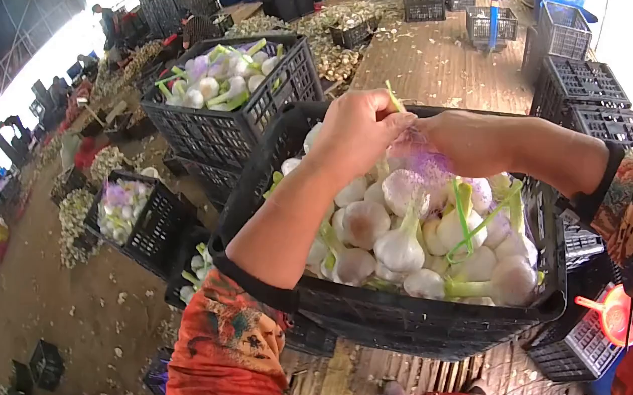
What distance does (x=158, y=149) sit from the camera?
300.3 cm

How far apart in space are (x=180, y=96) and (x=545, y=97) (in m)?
1.17

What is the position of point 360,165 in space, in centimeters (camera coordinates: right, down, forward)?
(3.9, -2.8, 26.7)

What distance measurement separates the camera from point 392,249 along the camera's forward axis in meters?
0.32

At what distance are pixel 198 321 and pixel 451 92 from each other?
234.8 centimetres

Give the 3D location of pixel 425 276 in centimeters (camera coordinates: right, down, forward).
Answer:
(12.1, 9.2, 32.5)

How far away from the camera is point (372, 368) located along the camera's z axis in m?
1.27

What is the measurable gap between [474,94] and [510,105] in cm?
30.7

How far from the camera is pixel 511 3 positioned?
3.02 m

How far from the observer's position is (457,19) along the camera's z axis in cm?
278.3

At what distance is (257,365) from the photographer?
21.9 centimetres

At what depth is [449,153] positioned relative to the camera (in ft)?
0.89

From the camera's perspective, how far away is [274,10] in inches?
161.71

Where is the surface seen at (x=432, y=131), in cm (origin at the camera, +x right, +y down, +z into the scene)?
(11.1, -6.3, 27.8)

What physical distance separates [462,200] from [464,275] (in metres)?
0.10

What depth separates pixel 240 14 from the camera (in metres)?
4.70
